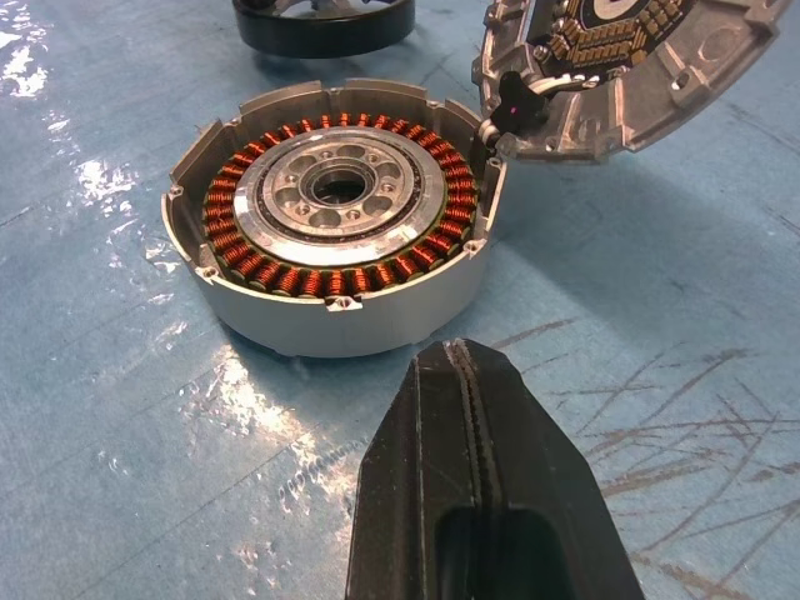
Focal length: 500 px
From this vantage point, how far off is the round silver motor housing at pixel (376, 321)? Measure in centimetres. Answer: Around 12.1cm.
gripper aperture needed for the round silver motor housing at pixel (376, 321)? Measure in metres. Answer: It's about 0.088m across.
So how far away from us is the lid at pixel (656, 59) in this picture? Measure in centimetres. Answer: Approximately 10.9cm.
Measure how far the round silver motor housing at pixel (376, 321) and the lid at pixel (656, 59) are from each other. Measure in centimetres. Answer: Approximately 8.7cm.
